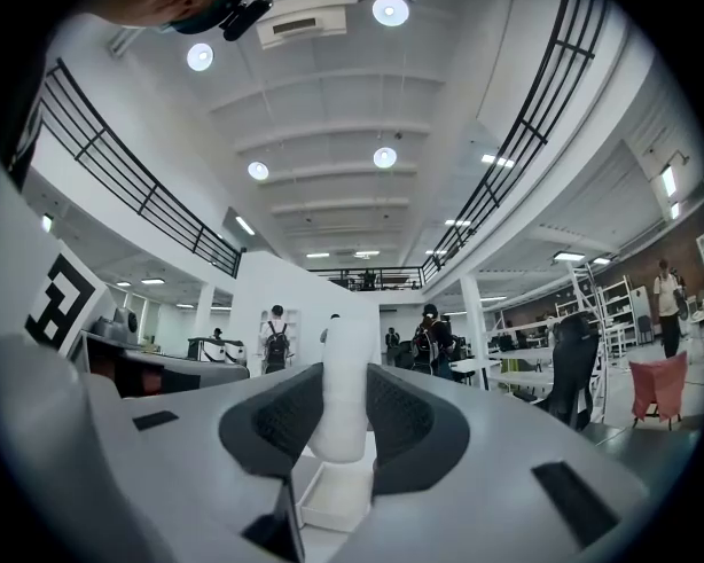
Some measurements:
How far is the spot at pixel <370, 223> away from the spot at pixel <433, 209>?
1: 69.1 ft
2: 35.1 ft
3: 9.1 ft
4: 17.8 ft

3

How far is the spot at pixel <409, 138> away from the spot at pixel <462, 162>?
1: 8.9 ft
2: 13.2 ft
3: 6.0 ft
4: 19.6 ft

3

How far is the spot at pixel <357, 300> away from the spot at pixel <321, 244>?
1: 45.8 ft
2: 16.6 ft
3: 32.7 ft
4: 23.3 ft

2

farther from camera: the spot at pixel <321, 244> or the spot at pixel <462, 162>?
1: the spot at pixel <462, 162>
2: the spot at pixel <321, 244>

2

Estimate depth: the spot at pixel <396, 224>.
1: 22.9 ft
2: 15.6 ft
3: 10.7 ft

1

Figure out whether the spot at pixel <370, 223> or the spot at pixel <357, 300> is nearer the camera.
1: the spot at pixel <370, 223>
2: the spot at pixel <357, 300>

2

Which sits closer to the camera, the spot at pixel <409, 138> or the spot at pixel <433, 209>, in this frame?
1: the spot at pixel <433, 209>
2: the spot at pixel <409, 138>

2

